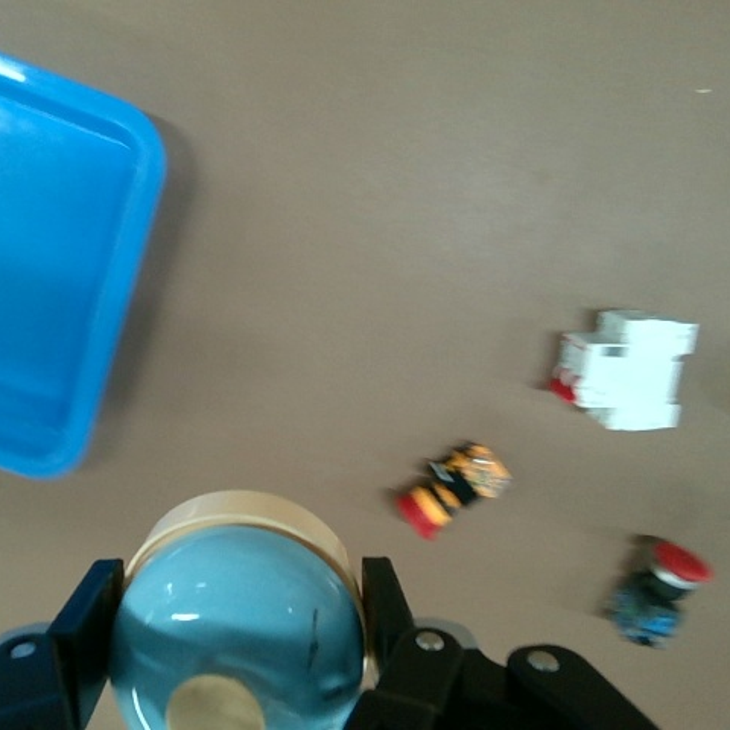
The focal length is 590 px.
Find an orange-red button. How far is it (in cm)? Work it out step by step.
Location: (457, 487)
Endpoints: (403, 516), (496, 458)
Size in the image = √((496 - 403)² + (516 - 458)²) = 110 px
True size ≈ 7.8 cm
Depth = focal length · true size / size in the image = 590 · 7.8 / 110 = 41.8 cm
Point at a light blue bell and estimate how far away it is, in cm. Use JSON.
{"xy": [238, 624], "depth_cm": 12.1}
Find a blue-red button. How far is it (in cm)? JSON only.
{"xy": [657, 586], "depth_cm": 44.1}
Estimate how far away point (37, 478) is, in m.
0.455
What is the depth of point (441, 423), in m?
0.436
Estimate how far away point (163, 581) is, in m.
0.129
